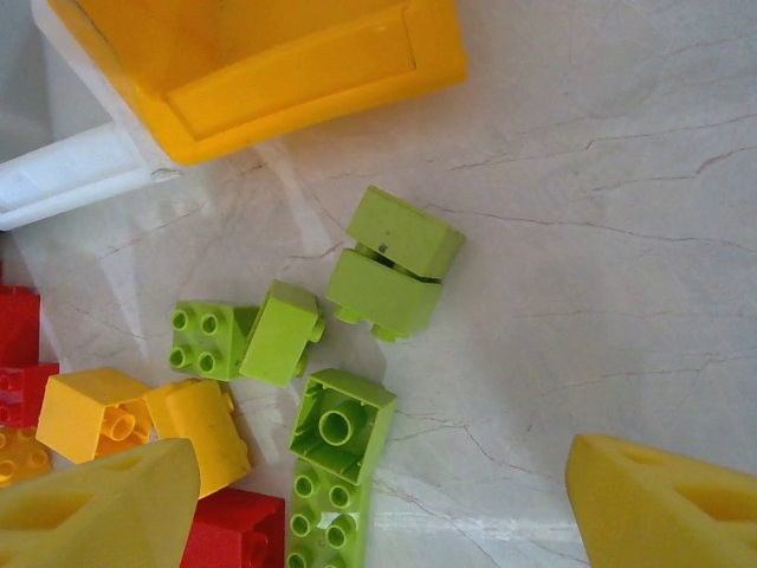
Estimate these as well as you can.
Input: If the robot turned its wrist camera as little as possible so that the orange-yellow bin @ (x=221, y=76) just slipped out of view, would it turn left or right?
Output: right
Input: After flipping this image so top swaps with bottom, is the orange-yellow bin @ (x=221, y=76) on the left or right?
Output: left
